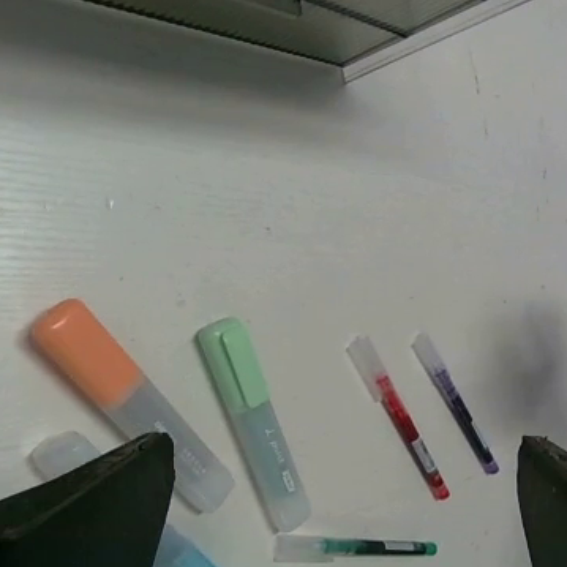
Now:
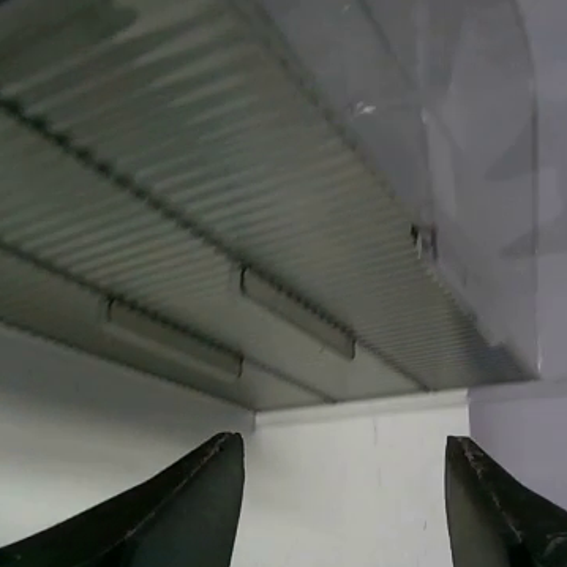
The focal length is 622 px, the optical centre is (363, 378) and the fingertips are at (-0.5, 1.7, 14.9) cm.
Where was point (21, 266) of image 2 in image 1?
out of view
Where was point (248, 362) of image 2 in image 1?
[306, 0]
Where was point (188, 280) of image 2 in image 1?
out of view
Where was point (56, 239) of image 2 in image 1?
out of view
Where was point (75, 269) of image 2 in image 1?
out of view
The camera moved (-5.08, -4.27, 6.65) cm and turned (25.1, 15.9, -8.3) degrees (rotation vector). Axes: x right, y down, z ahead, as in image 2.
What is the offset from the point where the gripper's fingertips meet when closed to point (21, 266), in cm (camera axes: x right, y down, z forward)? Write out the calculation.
In image 1: out of view, so can't triangulate
Estimated depth ≈ 17.7 cm
Right of the camera ≈ -9.9 cm
Down from the camera ≈ -3.2 cm
From the fingertips = (right, down, depth) - fingertips = (-9.9, -3.2, 17.7) - (-0.5, 1.7, 14.9) = (-9.4, -4.9, 2.8) cm
Is that point where the fingertips would close? no
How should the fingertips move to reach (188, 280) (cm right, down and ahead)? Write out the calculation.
In image 1: out of view, so can't triangulate
Estimated depth ≈ 18.7 cm
Right of the camera = (x - centre x) · depth / focal length = (188 - 363) · 18.7 / 622 = -5.3 cm
Down from the camera = (y - centre y) · depth / focal length = (280 - 378) · 18.7 / 622 = -2.9 cm
From the fingertips = (right, down, depth) - fingertips = (-5.3, -2.9, 18.7) - (-0.5, 1.7, 14.9) = (-4.8, -4.6, 3.8) cm
Is that point where the fingertips would close? no
